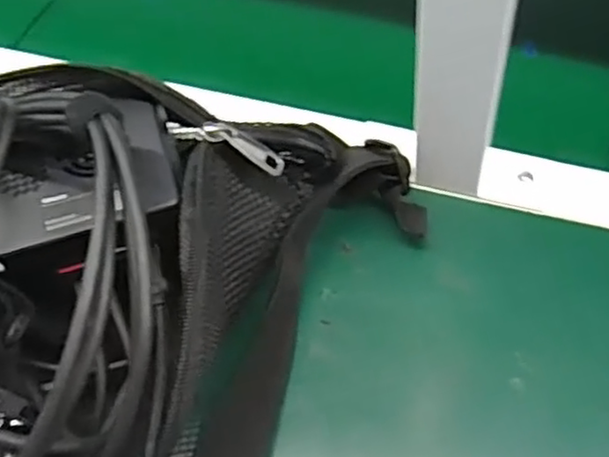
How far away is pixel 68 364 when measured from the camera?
0.807 ft

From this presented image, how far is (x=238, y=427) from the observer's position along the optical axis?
0.330m

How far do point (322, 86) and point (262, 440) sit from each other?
29.4cm

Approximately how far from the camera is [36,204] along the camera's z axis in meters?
0.302

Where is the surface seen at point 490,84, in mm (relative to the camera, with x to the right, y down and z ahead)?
(90, -70, 307)

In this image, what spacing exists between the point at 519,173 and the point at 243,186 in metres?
0.164

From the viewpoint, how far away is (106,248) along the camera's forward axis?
0.258m

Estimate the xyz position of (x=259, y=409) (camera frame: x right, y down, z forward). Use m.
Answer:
(-0.018, 0.085, 0.334)

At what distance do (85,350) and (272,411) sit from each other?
114 mm

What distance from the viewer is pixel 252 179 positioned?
0.354 metres

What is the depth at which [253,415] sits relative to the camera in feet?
1.091

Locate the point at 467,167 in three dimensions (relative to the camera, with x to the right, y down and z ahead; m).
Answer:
(0.093, -0.035, 0.366)

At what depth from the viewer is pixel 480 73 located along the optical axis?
0.995 ft

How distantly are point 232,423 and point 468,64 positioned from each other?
20.1 cm

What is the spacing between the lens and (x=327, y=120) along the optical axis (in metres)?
0.429

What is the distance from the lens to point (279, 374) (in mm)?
342

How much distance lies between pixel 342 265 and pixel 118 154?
0.156 meters

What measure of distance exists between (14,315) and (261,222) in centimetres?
11.6
